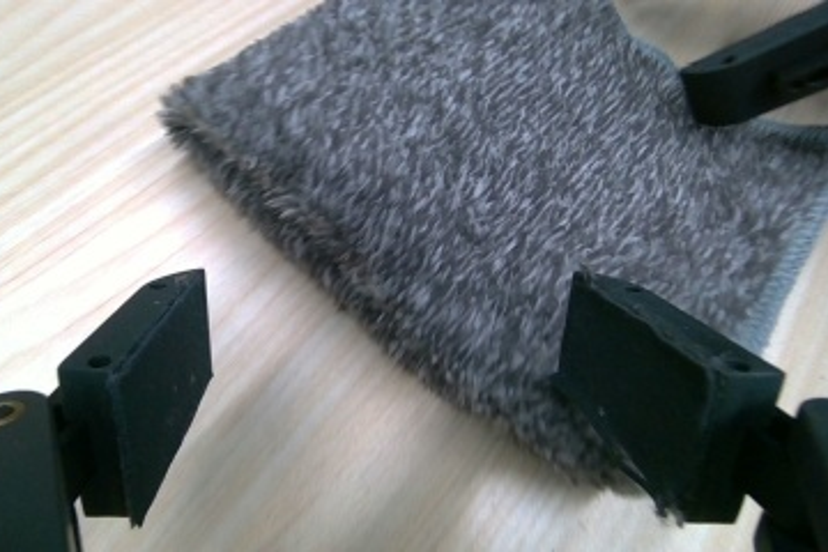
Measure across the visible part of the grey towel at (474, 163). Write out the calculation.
Actual size: about 14.1 cm
Opposite edges: (270, 37), (763, 342)
Apparent size = sqrt((763 - 270)^2 + (342 - 37)^2) = 580 px
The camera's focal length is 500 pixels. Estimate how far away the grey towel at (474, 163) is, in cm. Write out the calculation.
Distance = focal length * actual size / apparent size = 500 * 14.1 / 580 = 12.2 cm
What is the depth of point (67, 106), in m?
0.15
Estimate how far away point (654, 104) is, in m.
0.15
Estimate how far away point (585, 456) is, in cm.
9.3
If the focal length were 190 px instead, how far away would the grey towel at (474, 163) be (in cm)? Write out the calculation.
Distance = focal length * actual size / apparent size = 190 * 14.1 / 580 = 4.6 cm
